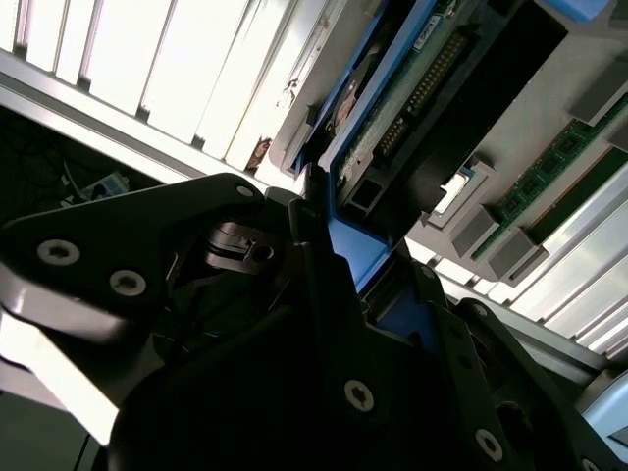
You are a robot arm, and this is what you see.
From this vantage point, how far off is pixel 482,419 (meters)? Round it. 0.07m
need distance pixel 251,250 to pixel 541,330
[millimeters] 333mm
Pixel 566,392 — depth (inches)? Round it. 15in
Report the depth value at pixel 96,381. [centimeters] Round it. 6cm
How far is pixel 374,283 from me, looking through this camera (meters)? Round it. 0.13m
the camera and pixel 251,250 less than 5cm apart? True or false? False
